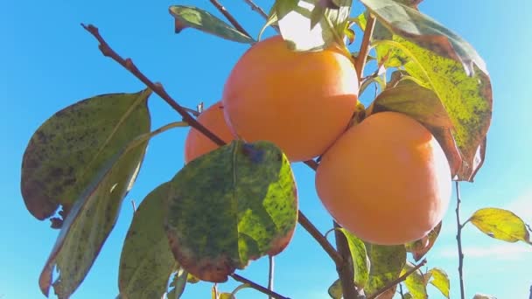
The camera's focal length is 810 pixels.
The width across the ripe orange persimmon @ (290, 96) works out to 7.2 cm.
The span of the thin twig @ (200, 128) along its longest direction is 19.2 cm.
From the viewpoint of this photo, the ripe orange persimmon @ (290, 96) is 42.8 cm away.
